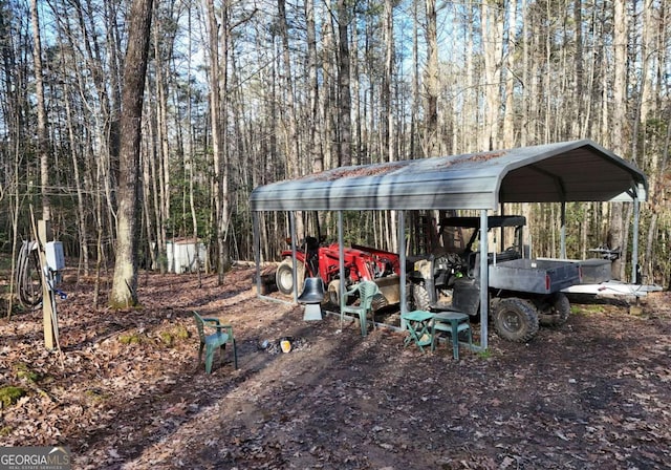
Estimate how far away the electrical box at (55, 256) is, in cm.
473.0
